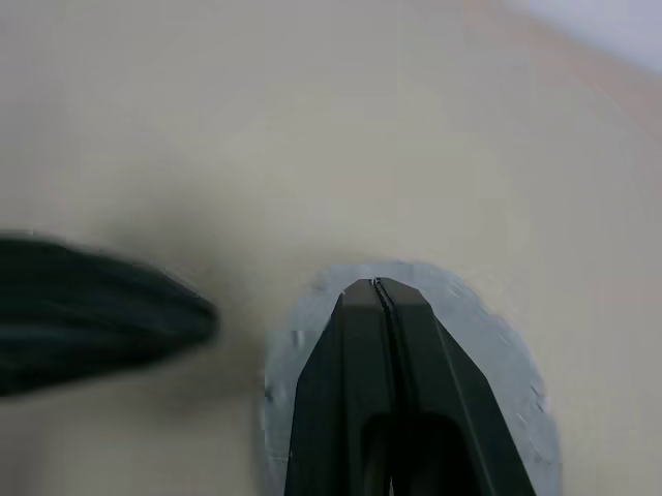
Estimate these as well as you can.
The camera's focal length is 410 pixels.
[request] What is the true 3D distance from point (266, 414) to point (274, 399), in cm? Just the number.
[reply] 0.4
[request] Checking: how far is point (407, 267) from point (541, 460), in cm? Just the number.
[reply] 5.6
[request] Order point (407, 267) and point (283, 340) by distance to the camera: which is closest?
[reply] point (283, 340)
[request] What depth does the camera see point (541, 460) at, in cm? Just the number.
[reply] 9.2
[request] I need to know: is point (342, 312) over 20 cm from the camera? Write 1 for yes and 0 for no.
[reply] 0
[request] What's the camera's distance to point (372, 364), in cm? Just the number.
[reply] 6.3
